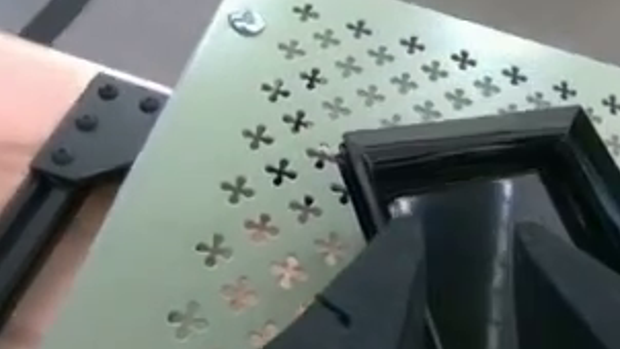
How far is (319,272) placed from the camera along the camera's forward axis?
0.473 feet

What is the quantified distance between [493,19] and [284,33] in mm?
1762

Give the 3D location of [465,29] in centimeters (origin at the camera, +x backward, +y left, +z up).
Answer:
(-19.8, -4.8, 4.4)

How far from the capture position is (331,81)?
177 mm

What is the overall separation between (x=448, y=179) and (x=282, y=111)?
1.86 inches

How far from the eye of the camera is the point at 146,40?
156.9cm

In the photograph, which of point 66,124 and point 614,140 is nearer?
point 614,140

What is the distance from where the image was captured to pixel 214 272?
0.141 m

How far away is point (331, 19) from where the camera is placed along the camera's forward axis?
0.191 meters

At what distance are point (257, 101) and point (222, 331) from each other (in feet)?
0.198

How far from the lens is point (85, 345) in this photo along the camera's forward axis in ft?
0.426

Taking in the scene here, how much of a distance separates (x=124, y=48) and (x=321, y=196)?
58.02 inches

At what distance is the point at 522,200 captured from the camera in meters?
0.146

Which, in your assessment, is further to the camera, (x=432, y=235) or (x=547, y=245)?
(x=432, y=235)

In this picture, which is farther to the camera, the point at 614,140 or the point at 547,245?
the point at 614,140

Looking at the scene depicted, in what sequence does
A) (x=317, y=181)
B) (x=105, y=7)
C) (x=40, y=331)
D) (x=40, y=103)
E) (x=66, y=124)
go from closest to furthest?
(x=317, y=181) < (x=40, y=331) < (x=66, y=124) < (x=40, y=103) < (x=105, y=7)

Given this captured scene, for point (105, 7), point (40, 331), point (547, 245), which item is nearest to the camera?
point (547, 245)

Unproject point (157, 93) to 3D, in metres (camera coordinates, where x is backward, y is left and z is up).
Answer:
(-0.330, 0.071, 0.039)

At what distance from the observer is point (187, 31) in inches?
63.11

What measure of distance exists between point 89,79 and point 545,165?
26.6cm

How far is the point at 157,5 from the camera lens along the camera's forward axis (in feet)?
5.371

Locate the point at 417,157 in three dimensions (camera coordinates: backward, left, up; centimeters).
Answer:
(-14.4, -2.4, 0.4)

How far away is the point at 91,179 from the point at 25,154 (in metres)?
0.043
